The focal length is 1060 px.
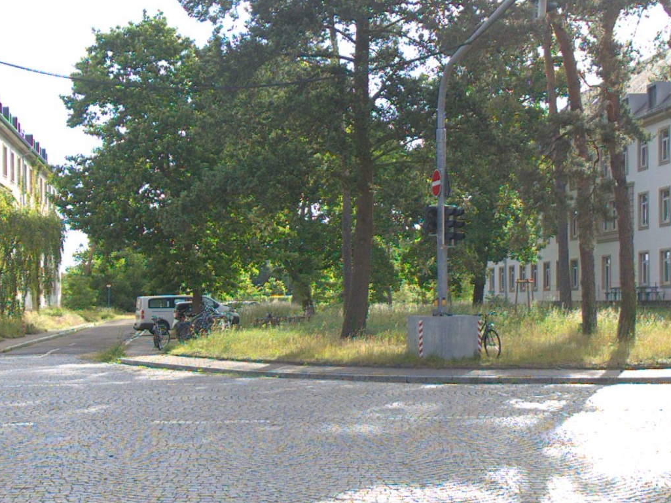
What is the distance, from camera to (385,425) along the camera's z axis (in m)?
13.0

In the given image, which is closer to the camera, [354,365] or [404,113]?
[354,365]

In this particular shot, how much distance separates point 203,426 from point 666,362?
42.5ft

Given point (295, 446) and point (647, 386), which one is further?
point (647, 386)

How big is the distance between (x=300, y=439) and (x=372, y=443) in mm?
821

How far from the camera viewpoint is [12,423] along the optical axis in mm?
13277

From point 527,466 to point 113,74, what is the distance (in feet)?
124

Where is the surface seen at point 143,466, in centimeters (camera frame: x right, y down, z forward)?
(-179, 191, 971)

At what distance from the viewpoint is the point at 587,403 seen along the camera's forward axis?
15.6 meters

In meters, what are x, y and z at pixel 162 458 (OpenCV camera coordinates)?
(-1.69, 1.94, 10.24)

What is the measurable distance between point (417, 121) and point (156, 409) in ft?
56.1

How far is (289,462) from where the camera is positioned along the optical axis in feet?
33.4

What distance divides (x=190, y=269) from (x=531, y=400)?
1108 inches

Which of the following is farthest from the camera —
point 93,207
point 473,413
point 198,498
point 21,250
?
point 21,250

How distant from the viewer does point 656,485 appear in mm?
8960

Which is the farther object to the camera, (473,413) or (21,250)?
(21,250)

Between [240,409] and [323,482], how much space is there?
596 cm

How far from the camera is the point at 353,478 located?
30.4 ft

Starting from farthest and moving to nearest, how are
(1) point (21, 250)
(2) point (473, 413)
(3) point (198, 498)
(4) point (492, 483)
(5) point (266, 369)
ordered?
(1) point (21, 250)
(5) point (266, 369)
(2) point (473, 413)
(4) point (492, 483)
(3) point (198, 498)

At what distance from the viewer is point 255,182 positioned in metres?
27.2

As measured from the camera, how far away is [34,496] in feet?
27.0

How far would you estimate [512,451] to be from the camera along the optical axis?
1084 cm

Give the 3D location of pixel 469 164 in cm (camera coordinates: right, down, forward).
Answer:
(407, -253, 3259)
